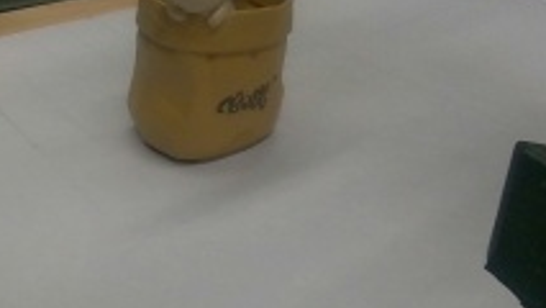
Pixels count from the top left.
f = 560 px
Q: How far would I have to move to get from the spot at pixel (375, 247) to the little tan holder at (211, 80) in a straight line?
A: 10.7 cm
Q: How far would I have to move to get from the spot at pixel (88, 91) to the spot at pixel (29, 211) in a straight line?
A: 12.2 cm
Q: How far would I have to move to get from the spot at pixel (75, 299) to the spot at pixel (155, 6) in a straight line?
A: 13.5 cm
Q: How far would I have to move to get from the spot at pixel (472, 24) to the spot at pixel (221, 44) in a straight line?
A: 32.5 cm
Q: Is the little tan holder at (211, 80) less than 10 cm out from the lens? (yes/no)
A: no
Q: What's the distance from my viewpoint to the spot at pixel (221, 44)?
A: 26.0 cm
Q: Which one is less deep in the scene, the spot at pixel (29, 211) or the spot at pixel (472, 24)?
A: the spot at pixel (29, 211)
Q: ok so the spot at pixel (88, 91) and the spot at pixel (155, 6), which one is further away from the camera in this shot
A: the spot at pixel (88, 91)
